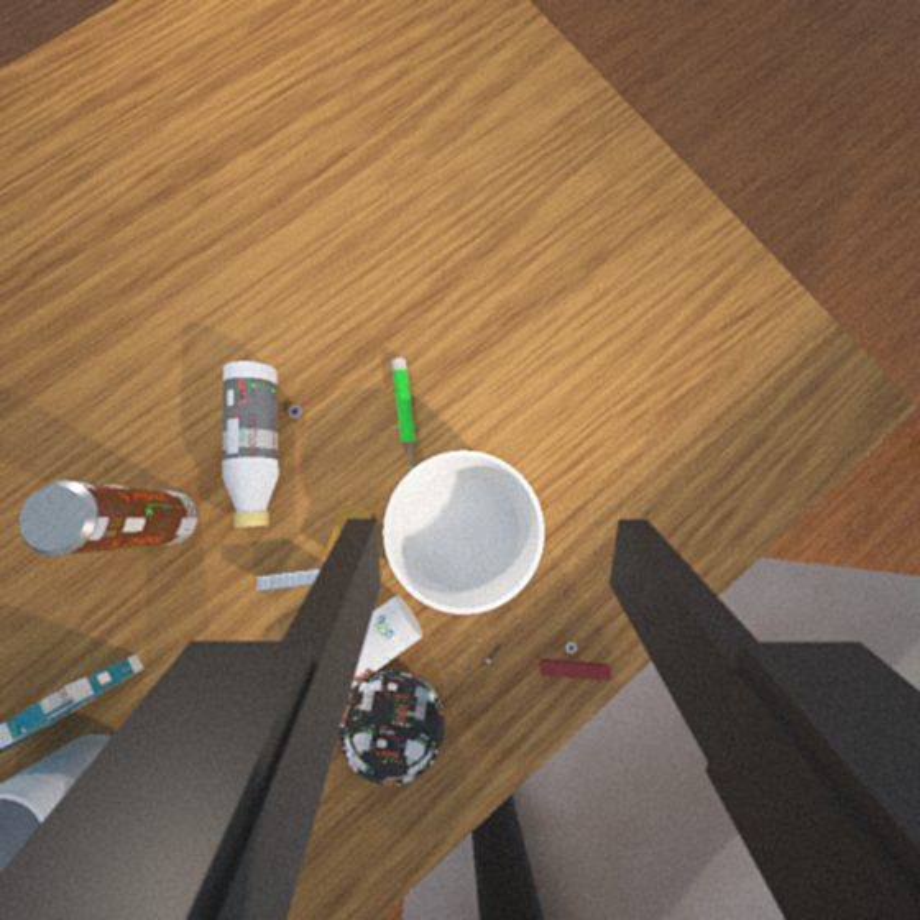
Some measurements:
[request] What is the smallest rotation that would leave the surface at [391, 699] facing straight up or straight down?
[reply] 0°
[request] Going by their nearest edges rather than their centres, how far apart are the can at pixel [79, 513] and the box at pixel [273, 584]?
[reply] 88 millimetres
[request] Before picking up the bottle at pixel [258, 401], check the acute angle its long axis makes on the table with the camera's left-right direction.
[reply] 86°
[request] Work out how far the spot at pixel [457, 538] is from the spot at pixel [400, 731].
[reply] 190 millimetres
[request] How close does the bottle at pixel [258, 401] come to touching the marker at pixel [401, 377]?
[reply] 118 millimetres
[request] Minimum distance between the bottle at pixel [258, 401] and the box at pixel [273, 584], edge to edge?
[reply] 48 millimetres
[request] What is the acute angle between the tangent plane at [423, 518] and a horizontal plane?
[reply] 0°
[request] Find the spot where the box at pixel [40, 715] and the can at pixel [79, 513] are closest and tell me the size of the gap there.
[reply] 106 millimetres
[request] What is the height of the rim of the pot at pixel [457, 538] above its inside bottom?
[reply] 65 millimetres
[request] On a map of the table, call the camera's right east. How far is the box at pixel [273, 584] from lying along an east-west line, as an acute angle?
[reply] 7°
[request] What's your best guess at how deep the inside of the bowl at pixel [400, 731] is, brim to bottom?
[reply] 20 millimetres
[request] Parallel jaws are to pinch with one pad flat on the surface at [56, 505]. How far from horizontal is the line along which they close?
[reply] 90°
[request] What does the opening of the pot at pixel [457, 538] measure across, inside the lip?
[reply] 133 millimetres
